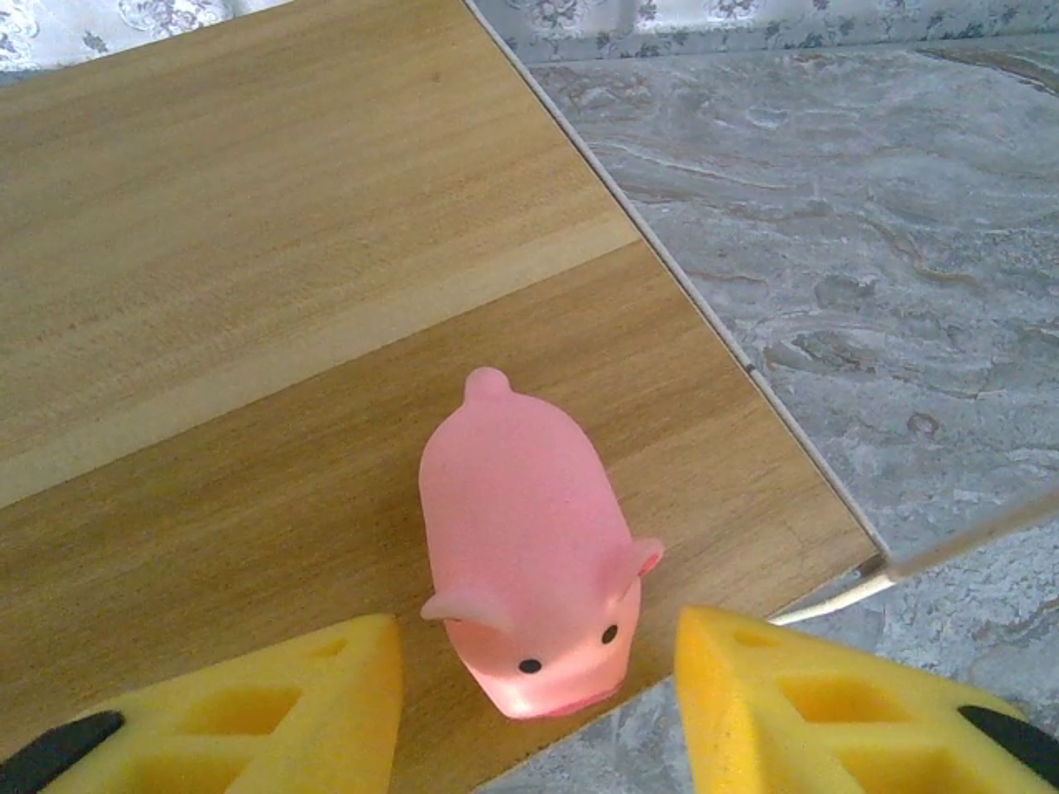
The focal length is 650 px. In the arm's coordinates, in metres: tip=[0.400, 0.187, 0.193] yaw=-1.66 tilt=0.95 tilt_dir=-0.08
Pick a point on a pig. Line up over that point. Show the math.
Pig: at (530, 554)
Spot straight below the gripper: (538, 642)
Error right in the image: about -0.001 m
Error up in the image: about 0.007 m
Image right, in the arm's axes = (cos(yaw), sin(yaw)) = (cos(-1.66), sin(-1.66)) = (-0.089, -0.996)
Image up, in the arm's axes = (-sin(yaw), cos(yaw)) = (0.996, -0.089)
Move = error right * image right + error up * image up = -0.001 * (-0.089, -0.996) + 0.007 * (0.996, -0.089) = (0.007, 0.000) m
Goal = tip + move = (0.400, 0.187) + (0.007, 0.000) = (0.407, 0.187) m
Length of the move = sqrt(0.007^2 + 0.000^2) = 0.007 m
Lined up already (within 0.02 m)? 0.007 < 0.02, so yes
